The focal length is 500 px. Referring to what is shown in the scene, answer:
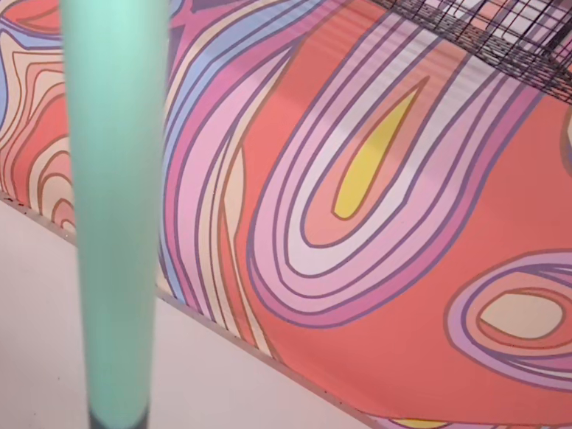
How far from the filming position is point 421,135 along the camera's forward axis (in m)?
0.557

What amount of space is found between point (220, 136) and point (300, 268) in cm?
17.2

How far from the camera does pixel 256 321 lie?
64.4 centimetres

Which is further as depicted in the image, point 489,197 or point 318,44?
point 489,197

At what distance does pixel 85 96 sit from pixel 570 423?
72.6 cm

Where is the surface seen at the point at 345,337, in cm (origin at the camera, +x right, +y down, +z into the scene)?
(5.8, 13.4, 64.7)

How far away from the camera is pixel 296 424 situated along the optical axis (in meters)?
0.574

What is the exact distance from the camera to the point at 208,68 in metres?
0.532

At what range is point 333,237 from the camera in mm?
601

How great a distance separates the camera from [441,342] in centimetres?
64.1

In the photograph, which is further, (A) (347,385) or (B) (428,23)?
(A) (347,385)

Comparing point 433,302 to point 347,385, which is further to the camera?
point 347,385

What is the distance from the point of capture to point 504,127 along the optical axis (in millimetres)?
551

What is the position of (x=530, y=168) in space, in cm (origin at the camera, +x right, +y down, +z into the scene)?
(21.0, -4.2, 56.5)

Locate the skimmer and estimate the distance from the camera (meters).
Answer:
(112, 54), 0.041 meters

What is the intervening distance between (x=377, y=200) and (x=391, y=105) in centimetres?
9.4

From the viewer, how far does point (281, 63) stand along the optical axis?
530 mm

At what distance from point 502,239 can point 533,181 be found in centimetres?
5.9
